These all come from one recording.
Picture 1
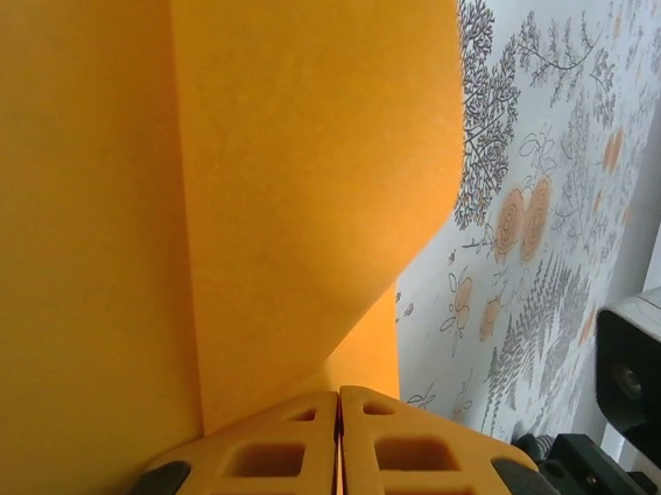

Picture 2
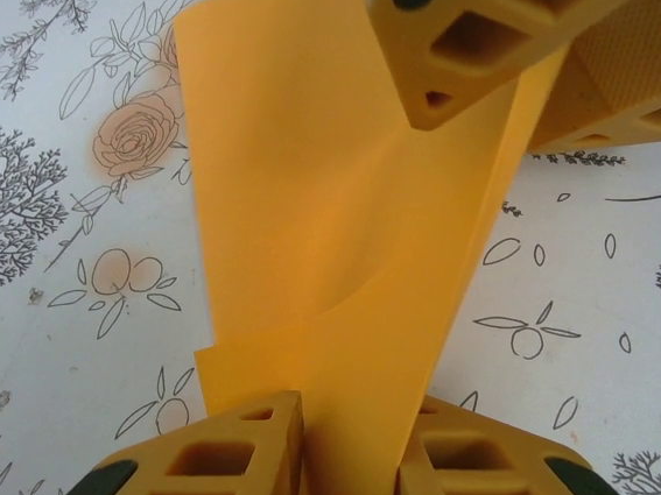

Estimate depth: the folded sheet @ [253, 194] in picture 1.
6.6 centimeters
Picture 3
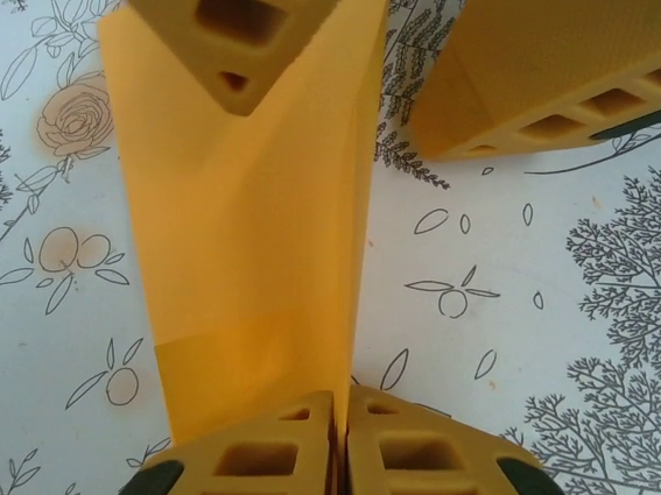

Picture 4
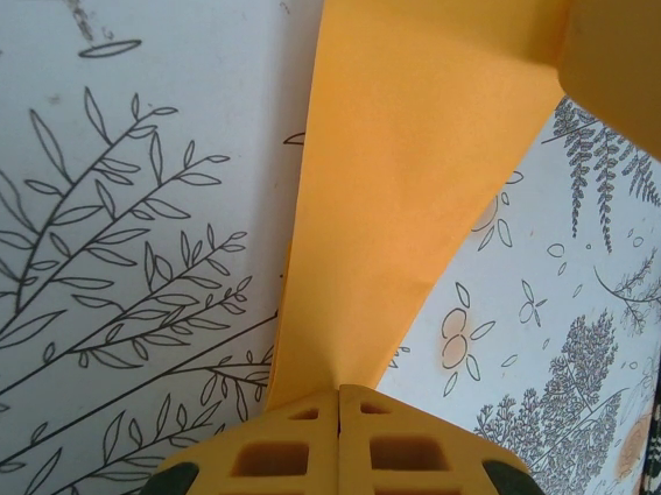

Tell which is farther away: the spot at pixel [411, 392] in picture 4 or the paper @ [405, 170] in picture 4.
the spot at pixel [411, 392] in picture 4
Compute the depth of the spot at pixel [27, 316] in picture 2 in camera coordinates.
12.0 centimeters
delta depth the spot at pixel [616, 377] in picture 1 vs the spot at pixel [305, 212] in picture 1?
6.0 centimeters
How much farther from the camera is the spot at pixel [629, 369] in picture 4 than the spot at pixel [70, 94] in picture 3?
5.6 centimeters
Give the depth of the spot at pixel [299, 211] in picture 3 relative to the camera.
11.5 centimeters
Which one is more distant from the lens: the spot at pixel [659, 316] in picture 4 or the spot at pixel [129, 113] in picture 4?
the spot at pixel [659, 316] in picture 4
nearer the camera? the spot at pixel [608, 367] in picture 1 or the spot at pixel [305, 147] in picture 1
the spot at pixel [305, 147] in picture 1
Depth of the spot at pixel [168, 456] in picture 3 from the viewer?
6.7 centimeters
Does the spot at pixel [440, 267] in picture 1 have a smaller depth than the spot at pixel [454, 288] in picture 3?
no
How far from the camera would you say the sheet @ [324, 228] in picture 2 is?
11.2 centimeters
